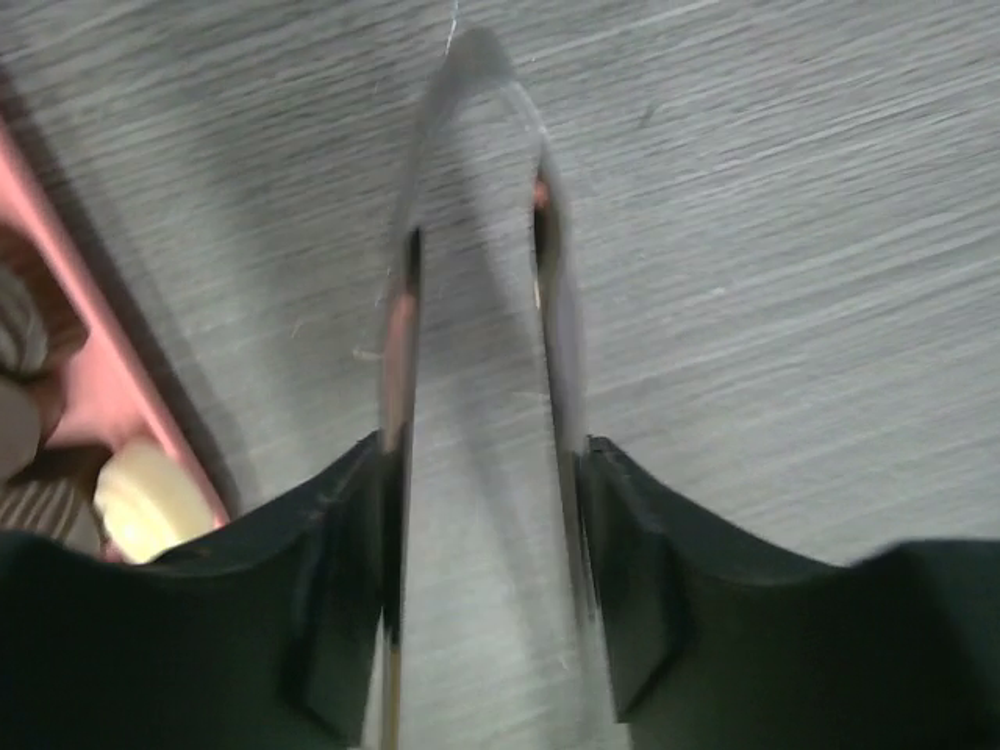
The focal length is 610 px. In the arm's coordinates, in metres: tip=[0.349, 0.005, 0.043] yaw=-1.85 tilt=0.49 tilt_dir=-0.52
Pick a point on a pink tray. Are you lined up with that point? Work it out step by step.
Pink tray: at (116, 405)
Spot straight below the gripper: (480, 400)
Error right in the picture ≈ -0.094 m
Error up in the picture ≈ 0.006 m
Picture right, in the arm's axes = (cos(yaw), sin(yaw)) = (cos(-1.85), sin(-1.85)) = (-0.276, -0.961)
Picture up, in the arm's axes = (-sin(yaw), cos(yaw)) = (0.961, -0.276)
Move = error right × picture right + error up × picture up = -0.094 × (-0.276, -0.961) + 0.006 × (0.961, -0.276) = (0.032, 0.089) m
Goal = tip + move = (0.349, 0.005) + (0.032, 0.089) = (0.381, 0.094) m
Length of the move = √(0.032² + 0.089²) = 0.095 m
Lined up (within 0.02 m)? 0.095 ≥ 0.02, so no
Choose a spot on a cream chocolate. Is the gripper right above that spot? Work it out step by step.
Cream chocolate: at (42, 332)
Spot straight below the gripper: (480, 400)
Error right in the picture ≈ -0.098 m
Error up in the picture ≈ 0.030 m
Picture right, in the arm's axes = (cos(yaw), sin(yaw)) = (cos(-1.85), sin(-1.85)) = (-0.276, -0.961)
Picture up, in the arm's axes = (-sin(yaw), cos(yaw)) = (0.961, -0.276)
Move = error right × picture right + error up × picture up = -0.098 × (-0.276, -0.961) + 0.030 × (0.961, -0.276) = (0.056, 0.086) m
Goal = tip + move = (0.349, 0.005) + (0.056, 0.086) = (0.405, 0.091) m
Length of the move = √(0.056² + 0.086²) = 0.103 m
Lined up (within 0.02 m)? 0.103 ≥ 0.02, so no
